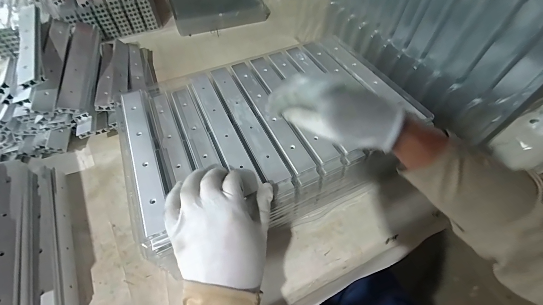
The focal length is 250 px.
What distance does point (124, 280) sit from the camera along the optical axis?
0.36 meters

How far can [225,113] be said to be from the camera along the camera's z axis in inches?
15.40

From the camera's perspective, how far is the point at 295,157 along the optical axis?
34.2cm

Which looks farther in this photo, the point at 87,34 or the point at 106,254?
the point at 87,34

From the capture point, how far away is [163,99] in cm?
42.3

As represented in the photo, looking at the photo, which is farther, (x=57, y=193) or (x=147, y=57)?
(x=147, y=57)

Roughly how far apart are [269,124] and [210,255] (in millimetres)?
208

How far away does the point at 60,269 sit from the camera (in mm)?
342

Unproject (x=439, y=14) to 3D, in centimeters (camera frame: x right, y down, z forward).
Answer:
(25.1, -20.6, 37.1)

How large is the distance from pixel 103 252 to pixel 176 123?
22.7 cm

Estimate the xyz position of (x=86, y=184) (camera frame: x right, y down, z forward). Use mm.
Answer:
(-332, 57, 446)

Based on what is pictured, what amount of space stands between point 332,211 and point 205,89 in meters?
0.30

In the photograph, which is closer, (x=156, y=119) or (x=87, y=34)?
(x=156, y=119)

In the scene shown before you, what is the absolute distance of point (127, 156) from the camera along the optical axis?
343mm

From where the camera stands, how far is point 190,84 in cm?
43.5

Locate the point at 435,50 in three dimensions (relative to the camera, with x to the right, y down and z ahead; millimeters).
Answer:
(266, -165, 401)

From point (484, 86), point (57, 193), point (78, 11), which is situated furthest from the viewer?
point (78, 11)

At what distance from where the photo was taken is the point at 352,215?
0.41 metres

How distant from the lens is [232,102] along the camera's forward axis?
406mm

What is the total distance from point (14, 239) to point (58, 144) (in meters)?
0.18

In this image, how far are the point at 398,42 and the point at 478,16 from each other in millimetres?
125

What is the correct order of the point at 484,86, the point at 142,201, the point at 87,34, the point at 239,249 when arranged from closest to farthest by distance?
the point at 239,249 → the point at 142,201 → the point at 484,86 → the point at 87,34

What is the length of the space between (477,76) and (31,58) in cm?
72.1
